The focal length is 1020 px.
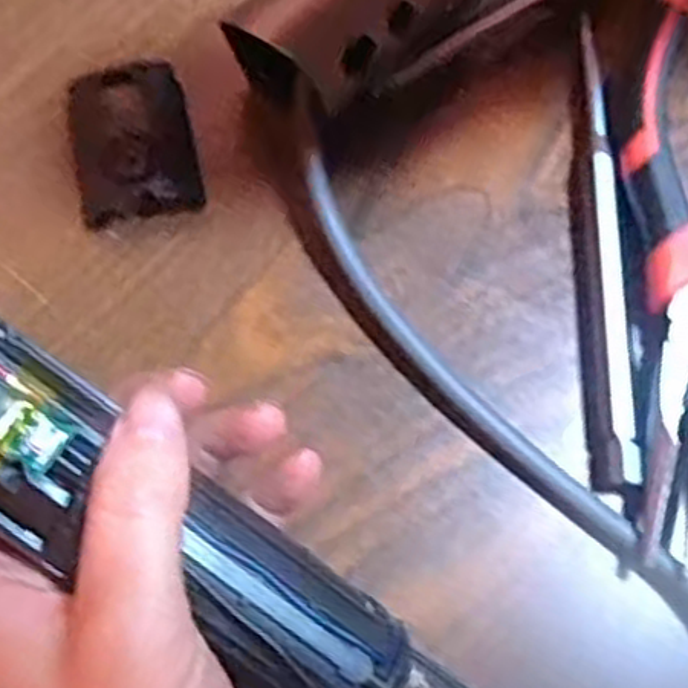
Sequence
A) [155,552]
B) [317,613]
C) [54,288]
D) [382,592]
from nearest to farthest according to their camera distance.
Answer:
[155,552] → [317,613] → [382,592] → [54,288]

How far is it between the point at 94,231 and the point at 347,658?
141 mm

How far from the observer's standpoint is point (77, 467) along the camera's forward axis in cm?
20.2

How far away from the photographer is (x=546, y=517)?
259 millimetres

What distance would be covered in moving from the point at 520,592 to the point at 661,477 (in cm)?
4.5

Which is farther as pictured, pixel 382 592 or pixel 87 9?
pixel 87 9

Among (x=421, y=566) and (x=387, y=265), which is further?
(x=387, y=265)

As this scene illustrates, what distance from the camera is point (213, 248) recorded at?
0.924 feet

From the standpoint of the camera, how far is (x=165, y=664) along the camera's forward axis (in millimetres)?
183

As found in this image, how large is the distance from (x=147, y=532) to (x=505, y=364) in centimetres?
12.0

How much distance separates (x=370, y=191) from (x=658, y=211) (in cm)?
7.7

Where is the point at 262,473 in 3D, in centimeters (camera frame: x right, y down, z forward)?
(-1.8, 2.9, 22.9)

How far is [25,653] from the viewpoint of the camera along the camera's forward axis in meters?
0.192

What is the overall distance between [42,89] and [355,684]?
19.2 cm

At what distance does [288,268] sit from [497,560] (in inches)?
3.76

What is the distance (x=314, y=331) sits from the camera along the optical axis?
27.3 cm

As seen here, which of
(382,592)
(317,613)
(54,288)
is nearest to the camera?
(317,613)

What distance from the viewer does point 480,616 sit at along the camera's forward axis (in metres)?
0.250

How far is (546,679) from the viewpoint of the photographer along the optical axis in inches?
9.64

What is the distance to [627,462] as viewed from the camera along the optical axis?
0.254 m

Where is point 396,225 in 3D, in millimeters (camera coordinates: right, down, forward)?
(15, -33, 284)

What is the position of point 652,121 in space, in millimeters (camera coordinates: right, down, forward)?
(82, -59, 274)
